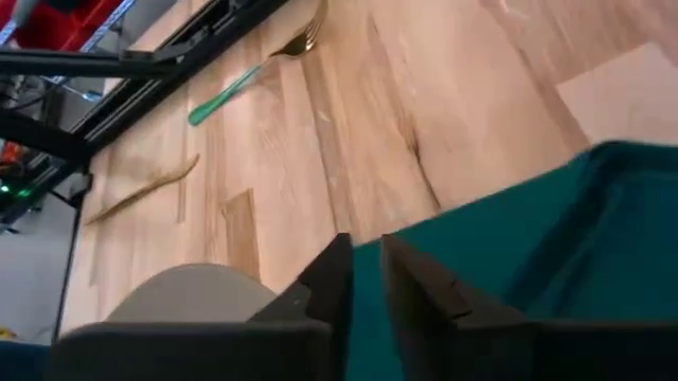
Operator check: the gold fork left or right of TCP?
left
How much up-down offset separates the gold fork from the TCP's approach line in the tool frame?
72 mm up
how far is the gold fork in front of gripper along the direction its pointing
~247 mm
